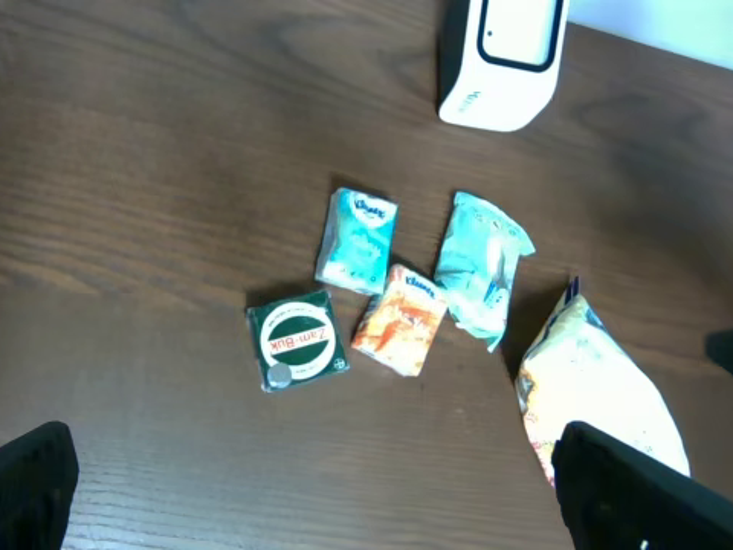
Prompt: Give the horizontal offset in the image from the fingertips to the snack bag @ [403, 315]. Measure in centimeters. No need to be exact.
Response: 7cm to the right, approximately.

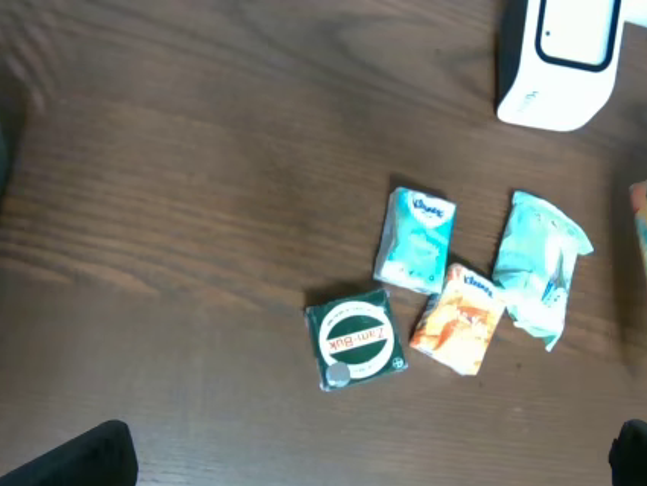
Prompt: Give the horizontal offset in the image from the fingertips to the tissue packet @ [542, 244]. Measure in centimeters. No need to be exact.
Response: 14cm to the right, approximately.

